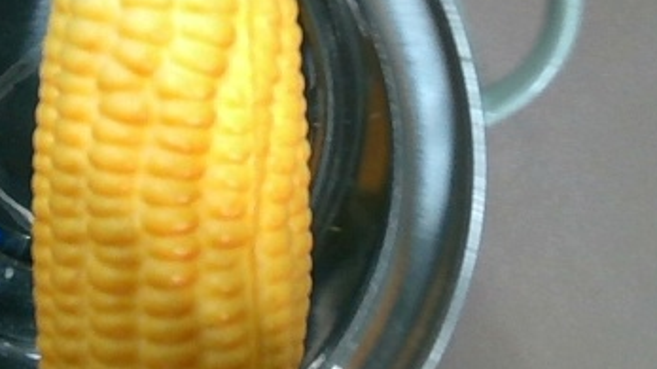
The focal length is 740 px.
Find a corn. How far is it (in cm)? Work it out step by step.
Location: (173, 245)
Endpoints: (36, 130), (305, 130)
Size in pixels = 305 - 36 = 269 px
True size ≈ 4.5 cm
Depth = focal length · true size / size in pixels = 740 · 4.5 / 269 = 12.4 cm
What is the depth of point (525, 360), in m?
0.35
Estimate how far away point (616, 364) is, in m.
0.35
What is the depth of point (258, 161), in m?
0.12
